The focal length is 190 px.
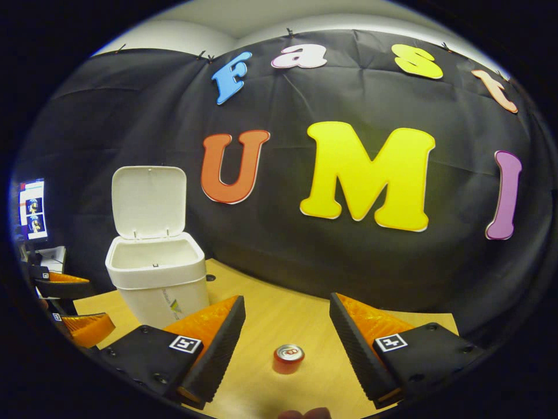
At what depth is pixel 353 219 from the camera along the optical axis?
452mm

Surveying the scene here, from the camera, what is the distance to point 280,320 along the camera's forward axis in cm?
45.0

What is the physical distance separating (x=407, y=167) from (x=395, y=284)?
0.371 m

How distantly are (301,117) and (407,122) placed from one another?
1.045 ft

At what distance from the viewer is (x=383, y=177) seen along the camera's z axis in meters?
0.409

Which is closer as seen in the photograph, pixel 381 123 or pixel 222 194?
pixel 381 123

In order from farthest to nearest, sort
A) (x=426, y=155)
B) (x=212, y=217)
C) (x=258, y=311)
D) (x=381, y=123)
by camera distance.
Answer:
(x=212, y=217)
(x=258, y=311)
(x=381, y=123)
(x=426, y=155)

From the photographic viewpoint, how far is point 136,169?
33.5 cm

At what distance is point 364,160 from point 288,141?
0.769 ft

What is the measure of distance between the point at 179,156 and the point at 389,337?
86.6 cm

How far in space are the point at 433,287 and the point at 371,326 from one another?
0.522 m

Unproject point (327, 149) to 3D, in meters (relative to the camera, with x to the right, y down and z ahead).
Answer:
(0.131, -0.187, 0.472)

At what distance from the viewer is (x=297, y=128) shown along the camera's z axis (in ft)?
1.684

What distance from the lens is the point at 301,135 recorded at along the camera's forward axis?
0.508 m

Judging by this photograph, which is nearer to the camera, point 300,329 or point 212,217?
point 300,329

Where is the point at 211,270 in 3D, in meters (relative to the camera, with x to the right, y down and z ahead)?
(-0.280, 0.282, 0.698)

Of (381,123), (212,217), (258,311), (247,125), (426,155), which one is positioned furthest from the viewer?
(212,217)

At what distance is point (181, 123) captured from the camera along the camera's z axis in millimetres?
653

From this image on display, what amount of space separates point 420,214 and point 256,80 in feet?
2.552

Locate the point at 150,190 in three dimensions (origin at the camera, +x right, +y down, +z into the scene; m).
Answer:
(-0.315, -0.056, 0.377)

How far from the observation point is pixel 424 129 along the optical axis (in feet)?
1.143

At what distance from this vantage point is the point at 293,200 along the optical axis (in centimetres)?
52.3
